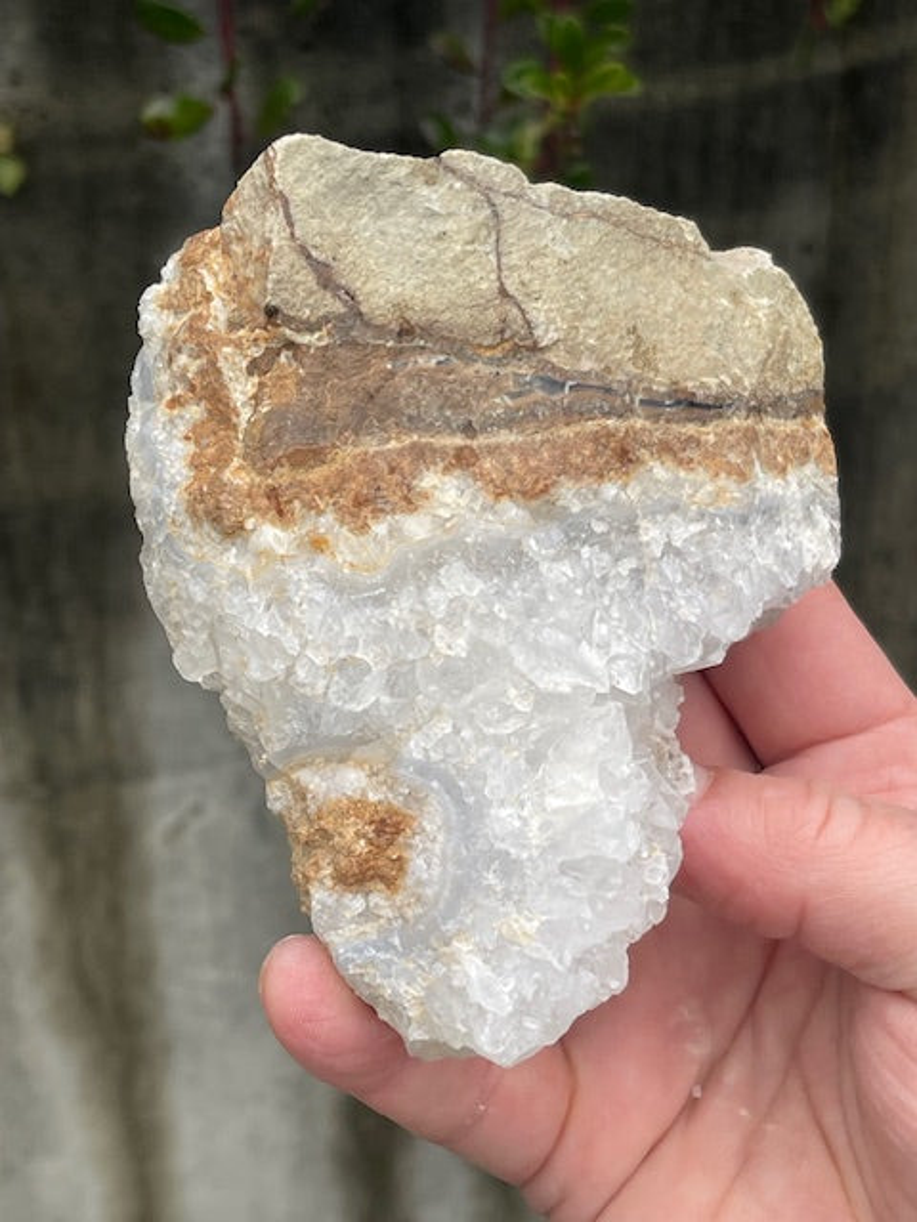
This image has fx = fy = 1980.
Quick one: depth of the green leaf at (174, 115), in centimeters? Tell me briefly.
From where the picture was taken, the green leaf at (174, 115) is about 39 centimeters away.
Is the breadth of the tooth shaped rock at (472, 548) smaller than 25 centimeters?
Yes.
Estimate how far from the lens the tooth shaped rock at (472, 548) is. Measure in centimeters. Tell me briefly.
The camera sees the tooth shaped rock at (472, 548) at a depth of 30 centimeters.
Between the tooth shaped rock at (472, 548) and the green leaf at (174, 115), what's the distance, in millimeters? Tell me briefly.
From the tooth shaped rock at (472, 548) to the green leaf at (174, 115) it is 139 millimeters.
